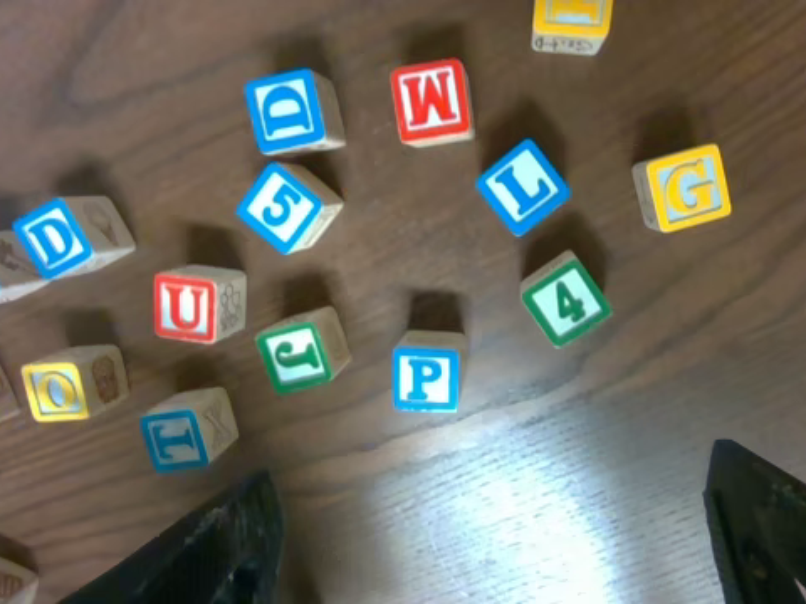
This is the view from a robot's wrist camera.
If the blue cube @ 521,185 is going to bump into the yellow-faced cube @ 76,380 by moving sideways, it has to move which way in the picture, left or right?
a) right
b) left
b)
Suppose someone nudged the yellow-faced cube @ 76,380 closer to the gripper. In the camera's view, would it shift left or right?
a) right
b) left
a)
